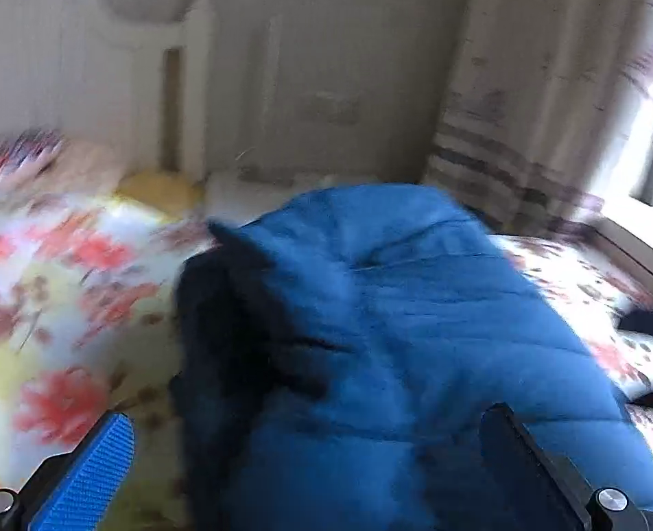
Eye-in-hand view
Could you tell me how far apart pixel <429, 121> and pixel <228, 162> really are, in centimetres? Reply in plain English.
distance from pixel <429, 121> to pixel <228, 162> is roughly 63.4 centimeters

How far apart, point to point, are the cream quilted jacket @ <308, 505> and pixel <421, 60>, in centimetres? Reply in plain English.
I can't answer that: there isn't a cream quilted jacket in the photo.

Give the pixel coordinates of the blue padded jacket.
<409, 425>

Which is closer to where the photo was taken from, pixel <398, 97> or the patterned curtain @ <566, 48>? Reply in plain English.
From the camera's viewpoint, the closer of pixel <398, 97> and the patterned curtain @ <566, 48> is the patterned curtain @ <566, 48>.

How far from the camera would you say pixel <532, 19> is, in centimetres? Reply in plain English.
Along the camera's viewing axis, pixel <532, 19> is 81.8 centimeters out.

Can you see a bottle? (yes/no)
no

